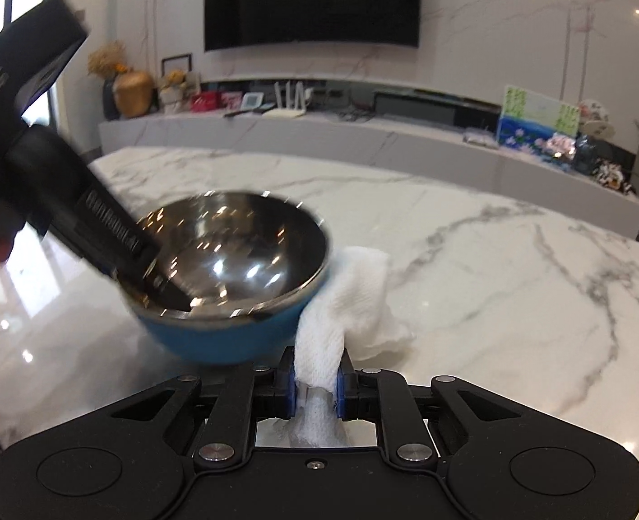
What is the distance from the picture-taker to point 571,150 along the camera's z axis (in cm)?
113.6

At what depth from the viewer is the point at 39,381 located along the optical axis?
0.554 feet

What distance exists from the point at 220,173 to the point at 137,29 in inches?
93.17

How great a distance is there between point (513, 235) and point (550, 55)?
4.612 ft

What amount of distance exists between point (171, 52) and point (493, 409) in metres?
2.509

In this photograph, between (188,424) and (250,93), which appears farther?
(250,93)

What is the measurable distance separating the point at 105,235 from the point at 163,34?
96.50 inches

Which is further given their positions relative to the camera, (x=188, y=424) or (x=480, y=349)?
(x=480, y=349)

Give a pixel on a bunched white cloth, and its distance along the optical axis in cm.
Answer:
[344, 295], 15.0 cm

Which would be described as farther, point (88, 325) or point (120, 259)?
point (88, 325)

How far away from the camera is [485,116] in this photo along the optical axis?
1.387m

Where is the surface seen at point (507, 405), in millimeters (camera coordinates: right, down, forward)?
(47, 36, 69)

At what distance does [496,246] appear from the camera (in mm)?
344

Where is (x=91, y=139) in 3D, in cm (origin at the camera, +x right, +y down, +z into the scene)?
(-188.9, -102.5, 222.4)

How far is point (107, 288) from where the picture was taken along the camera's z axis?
261mm

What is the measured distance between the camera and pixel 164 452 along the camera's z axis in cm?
5.1

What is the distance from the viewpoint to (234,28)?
59.65 inches

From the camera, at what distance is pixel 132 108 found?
195.8 cm
